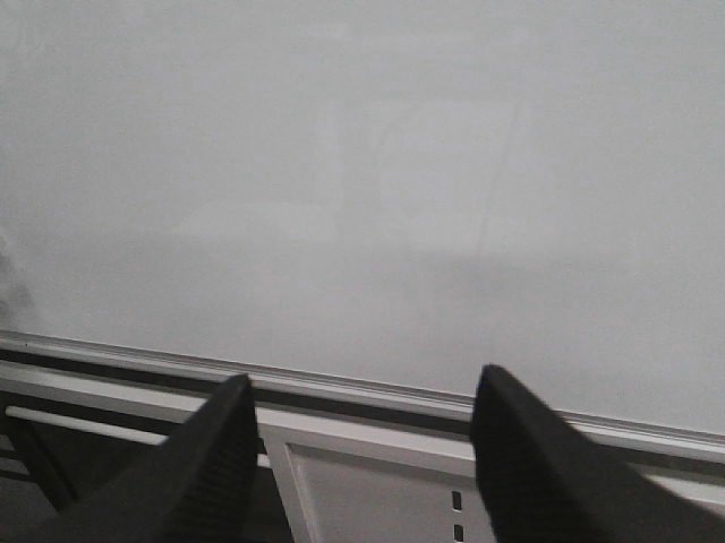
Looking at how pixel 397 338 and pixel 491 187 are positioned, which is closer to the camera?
pixel 491 187

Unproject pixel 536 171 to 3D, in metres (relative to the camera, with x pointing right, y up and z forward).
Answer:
(0.084, 0.044, 0.275)

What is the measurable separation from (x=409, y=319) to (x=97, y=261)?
9.34 inches

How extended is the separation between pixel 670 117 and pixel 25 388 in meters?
0.533

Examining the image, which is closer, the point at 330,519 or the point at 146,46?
the point at 146,46

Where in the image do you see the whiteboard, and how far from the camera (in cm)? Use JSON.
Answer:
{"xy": [364, 170], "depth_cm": 30.7}

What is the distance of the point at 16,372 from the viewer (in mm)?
500

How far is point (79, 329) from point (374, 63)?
13.47 inches

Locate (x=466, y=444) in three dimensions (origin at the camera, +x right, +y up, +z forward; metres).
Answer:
(0.072, -0.135, 0.407)

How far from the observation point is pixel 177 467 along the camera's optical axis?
7.8 cm

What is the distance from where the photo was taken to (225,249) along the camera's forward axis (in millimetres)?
372

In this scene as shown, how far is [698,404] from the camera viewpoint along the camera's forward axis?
325mm

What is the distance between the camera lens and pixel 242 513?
10.4cm

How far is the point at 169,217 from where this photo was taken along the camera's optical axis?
37.2 cm

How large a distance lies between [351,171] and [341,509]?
345 mm

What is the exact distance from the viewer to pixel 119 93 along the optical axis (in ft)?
1.064

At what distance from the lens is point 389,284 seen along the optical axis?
34.8 centimetres
